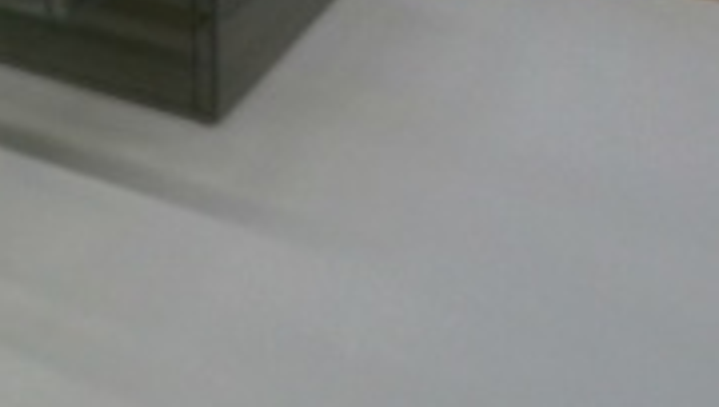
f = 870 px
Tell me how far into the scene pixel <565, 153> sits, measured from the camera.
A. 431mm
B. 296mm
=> B
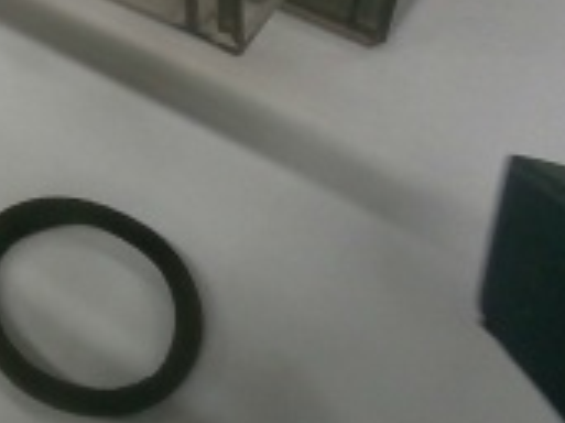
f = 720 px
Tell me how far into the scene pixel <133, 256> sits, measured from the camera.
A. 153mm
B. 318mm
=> A
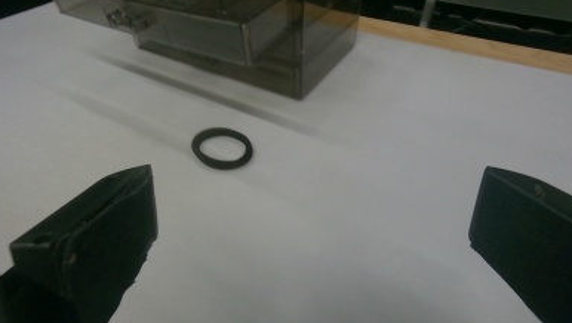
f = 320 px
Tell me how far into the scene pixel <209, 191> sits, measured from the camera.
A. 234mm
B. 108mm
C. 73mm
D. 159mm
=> A
